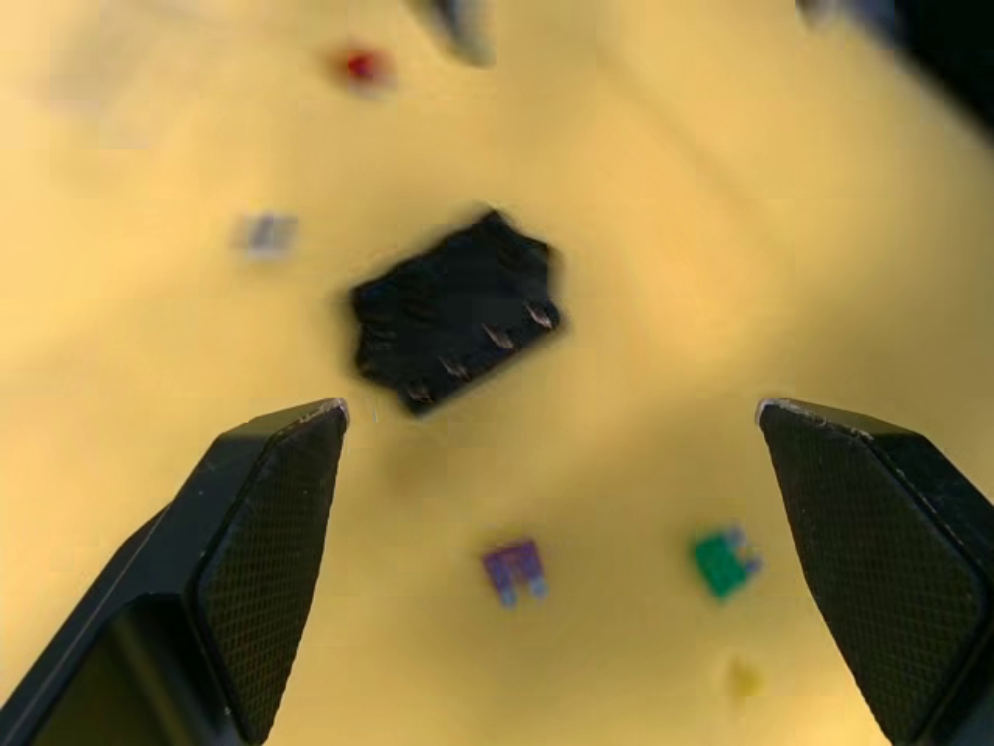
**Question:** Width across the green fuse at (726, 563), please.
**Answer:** 1.5 centimetres.

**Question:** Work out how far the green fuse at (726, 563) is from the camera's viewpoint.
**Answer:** 18.2 centimetres.

